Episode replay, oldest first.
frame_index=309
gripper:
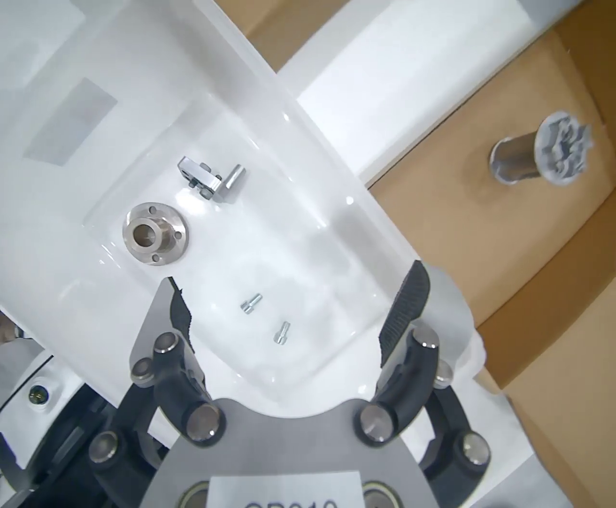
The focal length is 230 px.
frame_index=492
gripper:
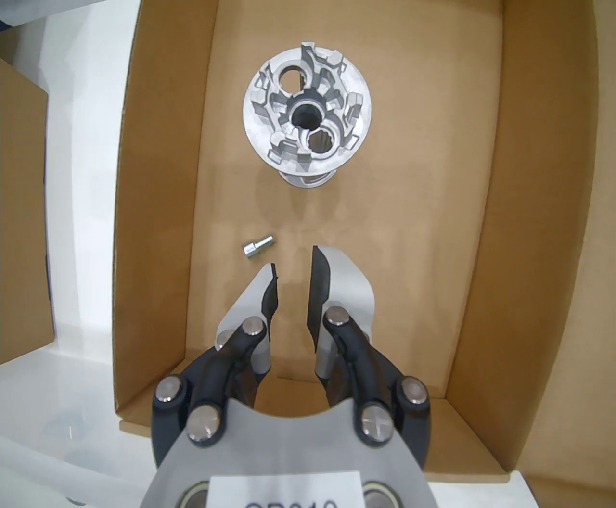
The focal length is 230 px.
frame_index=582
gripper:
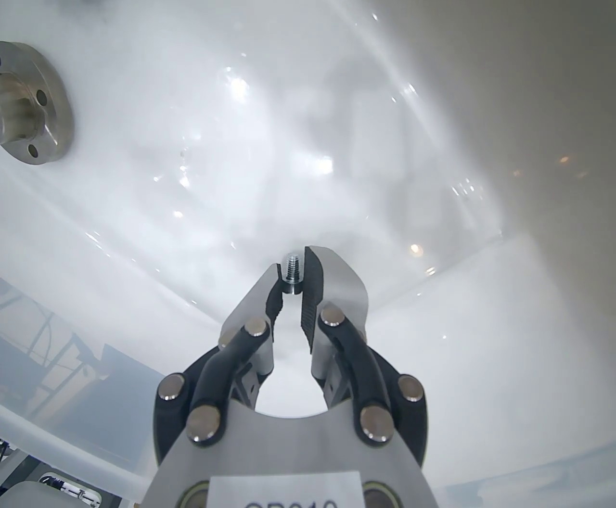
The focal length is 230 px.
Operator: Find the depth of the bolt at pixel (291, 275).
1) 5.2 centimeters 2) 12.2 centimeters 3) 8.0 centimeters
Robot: 2
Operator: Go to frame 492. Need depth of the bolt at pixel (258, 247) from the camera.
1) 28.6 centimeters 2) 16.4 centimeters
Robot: 2
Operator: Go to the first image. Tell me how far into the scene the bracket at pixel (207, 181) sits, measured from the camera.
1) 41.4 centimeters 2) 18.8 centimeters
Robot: 2
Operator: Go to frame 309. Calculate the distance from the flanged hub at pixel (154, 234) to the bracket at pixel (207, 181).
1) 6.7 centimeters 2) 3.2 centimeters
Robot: 1
